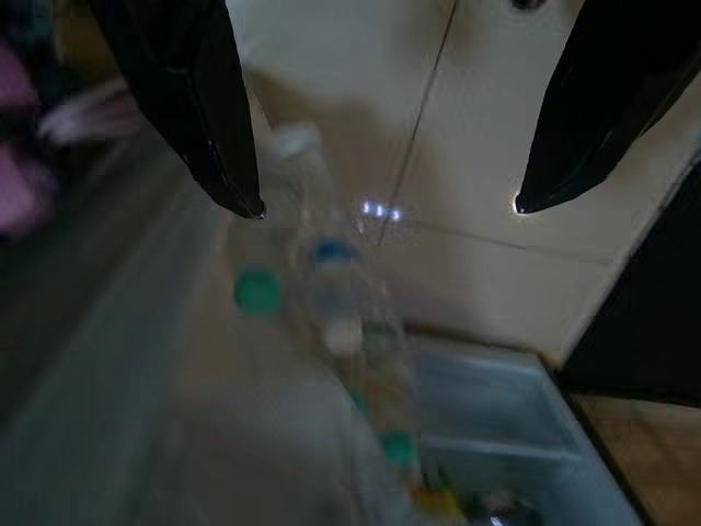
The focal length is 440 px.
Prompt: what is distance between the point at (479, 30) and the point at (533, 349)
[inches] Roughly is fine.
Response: The distance is about 24 inches.

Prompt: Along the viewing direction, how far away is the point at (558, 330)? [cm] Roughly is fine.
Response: The camera is 87 centimeters from the point at (558, 330).

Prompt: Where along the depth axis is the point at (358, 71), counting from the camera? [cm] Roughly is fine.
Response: Looks like 60 centimeters.

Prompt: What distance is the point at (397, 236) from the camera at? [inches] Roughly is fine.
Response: Estimated at 29 inches.

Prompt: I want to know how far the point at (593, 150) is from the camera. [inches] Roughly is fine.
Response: It's 3 inches away.

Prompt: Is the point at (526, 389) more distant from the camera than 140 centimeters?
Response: No

